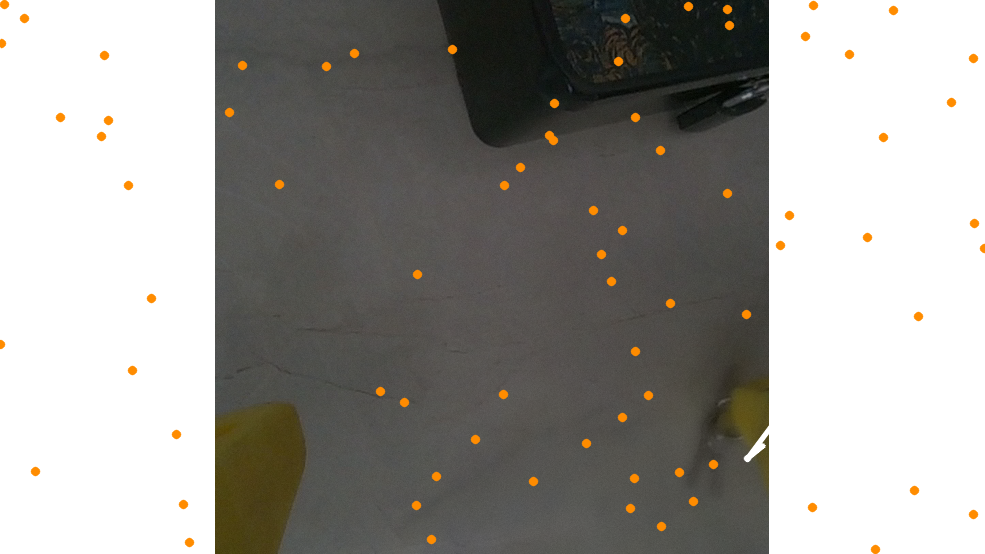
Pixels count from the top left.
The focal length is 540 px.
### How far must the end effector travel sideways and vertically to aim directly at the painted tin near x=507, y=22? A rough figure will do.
7 mm left / 56 mm up

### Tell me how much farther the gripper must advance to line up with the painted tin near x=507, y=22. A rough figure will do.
116 mm

